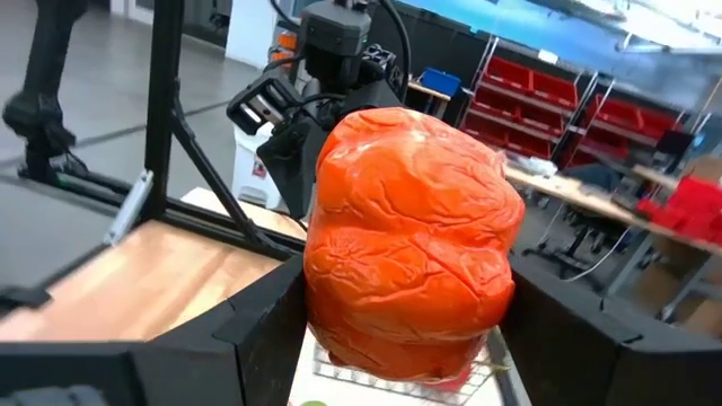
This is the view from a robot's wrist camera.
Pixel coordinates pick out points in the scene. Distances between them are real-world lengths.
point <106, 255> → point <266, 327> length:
0.697 m
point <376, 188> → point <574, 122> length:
4.839 m
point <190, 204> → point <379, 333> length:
0.806 m
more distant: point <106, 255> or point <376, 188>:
Point <106, 255>
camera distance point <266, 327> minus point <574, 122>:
-4.089 m
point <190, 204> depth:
0.795 m
